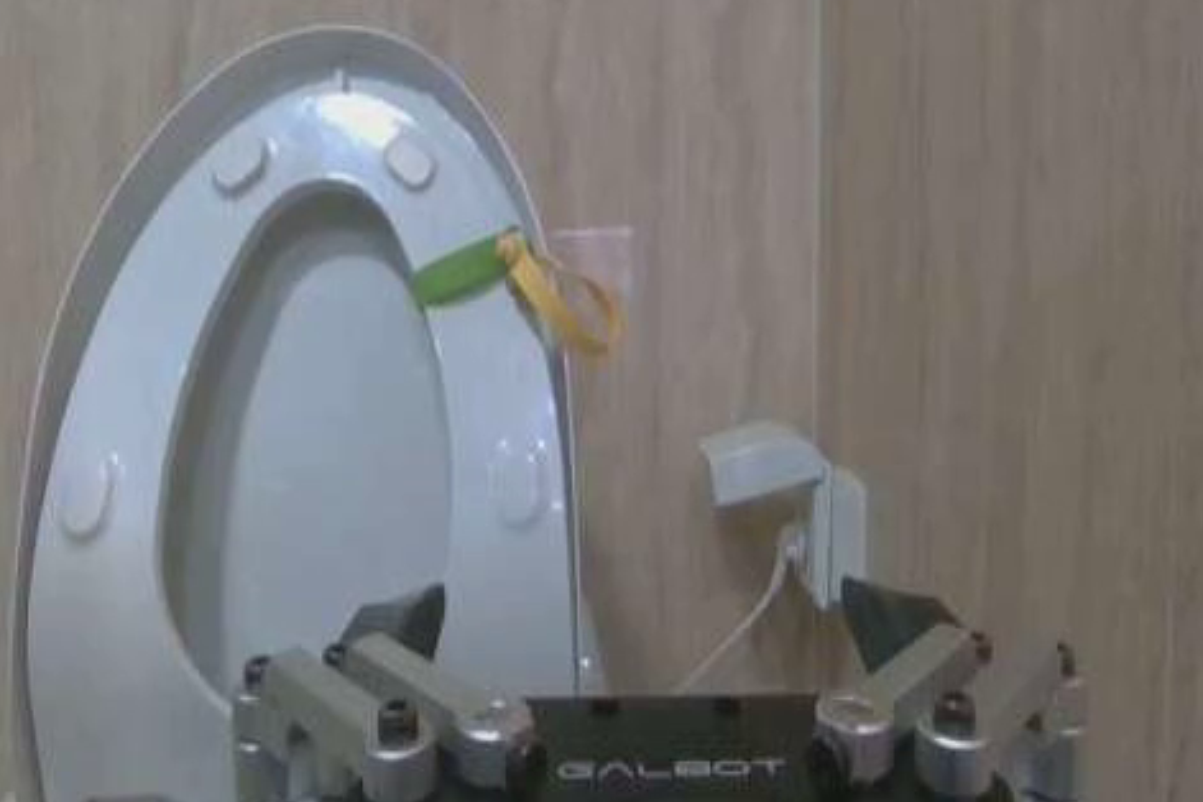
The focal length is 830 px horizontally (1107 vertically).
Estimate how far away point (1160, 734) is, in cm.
43.6
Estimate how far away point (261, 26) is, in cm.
89.5
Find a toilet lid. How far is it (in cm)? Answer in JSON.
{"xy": [277, 445], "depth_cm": 63.4}
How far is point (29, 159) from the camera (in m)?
0.885
